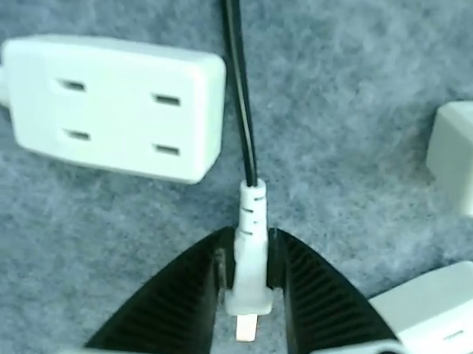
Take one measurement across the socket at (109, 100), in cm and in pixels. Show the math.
Physical size ≈ 3.3 cm
Endpoints: (100, 168), (119, 39)
Apparent size = √((119 - 100)² + (168 - 39)²) = 130 px
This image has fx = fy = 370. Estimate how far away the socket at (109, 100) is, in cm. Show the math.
Distance = focal length · physical size / apparent size = 370 · 3.3 / 130 = 9.4 cm
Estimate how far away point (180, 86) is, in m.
0.085
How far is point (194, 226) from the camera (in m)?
0.125
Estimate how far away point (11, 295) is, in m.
0.137
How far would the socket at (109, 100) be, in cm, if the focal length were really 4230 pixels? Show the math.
Distance = focal length · physical size / apparent size = 4230 · 3.3 / 130 = 107.4 cm
